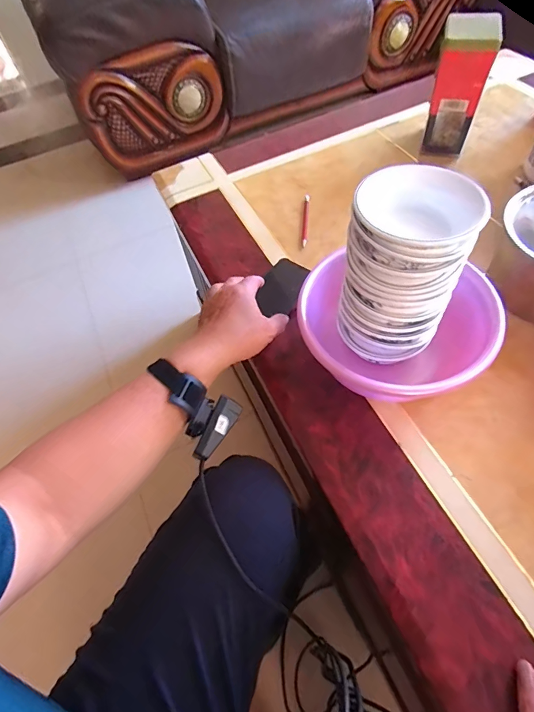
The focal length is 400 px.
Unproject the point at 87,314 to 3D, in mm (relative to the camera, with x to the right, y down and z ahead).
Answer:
(-672, -156, 1475)

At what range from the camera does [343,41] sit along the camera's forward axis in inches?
62.47

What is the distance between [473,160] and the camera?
2.556 ft

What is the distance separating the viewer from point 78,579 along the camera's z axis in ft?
1.445

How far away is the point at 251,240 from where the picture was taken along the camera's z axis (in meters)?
0.682

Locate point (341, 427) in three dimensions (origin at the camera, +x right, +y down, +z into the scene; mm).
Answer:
(88, 84, 473)

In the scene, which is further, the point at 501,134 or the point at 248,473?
the point at 501,134

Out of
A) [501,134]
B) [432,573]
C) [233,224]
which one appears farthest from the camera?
[501,134]

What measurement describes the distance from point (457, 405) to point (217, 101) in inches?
63.68

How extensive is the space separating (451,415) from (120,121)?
5.211ft

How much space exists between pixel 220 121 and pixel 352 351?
1561 millimetres

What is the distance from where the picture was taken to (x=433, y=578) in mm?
382

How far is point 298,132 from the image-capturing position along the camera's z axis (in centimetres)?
86.9

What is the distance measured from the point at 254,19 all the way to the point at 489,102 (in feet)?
3.577

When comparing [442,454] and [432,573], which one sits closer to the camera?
[432,573]

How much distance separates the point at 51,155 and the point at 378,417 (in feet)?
8.063

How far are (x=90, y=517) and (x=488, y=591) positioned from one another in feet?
1.205

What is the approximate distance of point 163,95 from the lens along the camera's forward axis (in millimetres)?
1471

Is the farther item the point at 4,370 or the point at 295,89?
the point at 295,89

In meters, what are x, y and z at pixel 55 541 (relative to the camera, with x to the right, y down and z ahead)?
(-0.167, 0.146, 0.309)

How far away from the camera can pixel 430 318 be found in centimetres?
42.6

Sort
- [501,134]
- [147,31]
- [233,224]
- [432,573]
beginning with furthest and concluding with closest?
[147,31] → [501,134] → [233,224] → [432,573]

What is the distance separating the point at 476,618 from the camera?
36.1cm
